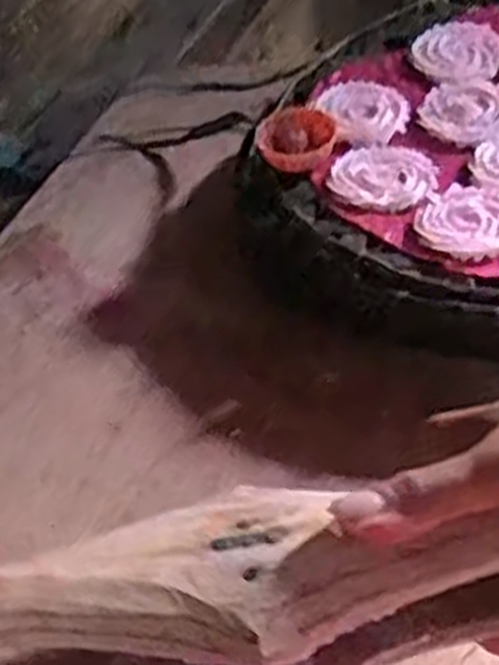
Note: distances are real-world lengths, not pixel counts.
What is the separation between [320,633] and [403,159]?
0.52m

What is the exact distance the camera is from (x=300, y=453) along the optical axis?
64.9 cm

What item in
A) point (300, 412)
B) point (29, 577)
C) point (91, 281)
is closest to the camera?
point (29, 577)

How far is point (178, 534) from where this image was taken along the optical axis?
319 mm

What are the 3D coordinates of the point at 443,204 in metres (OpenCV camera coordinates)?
(0.138, -0.088, 0.700)

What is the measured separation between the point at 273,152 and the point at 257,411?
0.681 feet

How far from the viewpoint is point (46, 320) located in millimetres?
763

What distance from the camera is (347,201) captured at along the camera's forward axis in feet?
2.34

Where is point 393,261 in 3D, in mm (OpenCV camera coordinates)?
(98, -46, 663)

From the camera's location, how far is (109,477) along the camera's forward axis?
2.067 ft

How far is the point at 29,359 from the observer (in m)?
0.73

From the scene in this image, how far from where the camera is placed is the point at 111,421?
663 mm

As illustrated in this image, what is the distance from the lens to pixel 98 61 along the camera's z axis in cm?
117.2

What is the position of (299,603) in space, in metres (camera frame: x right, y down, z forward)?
(0.017, 0.089, 0.299)

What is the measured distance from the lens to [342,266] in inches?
26.73

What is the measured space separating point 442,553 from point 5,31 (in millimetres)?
906

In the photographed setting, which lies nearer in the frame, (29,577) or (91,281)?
(29,577)

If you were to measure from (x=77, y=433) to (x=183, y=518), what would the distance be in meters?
0.34

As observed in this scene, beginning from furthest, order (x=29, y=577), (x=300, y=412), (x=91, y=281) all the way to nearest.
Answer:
(x=91, y=281), (x=300, y=412), (x=29, y=577)

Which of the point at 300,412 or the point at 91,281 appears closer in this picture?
the point at 300,412

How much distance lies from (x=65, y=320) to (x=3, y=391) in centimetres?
9.2

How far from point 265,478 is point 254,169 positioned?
253mm
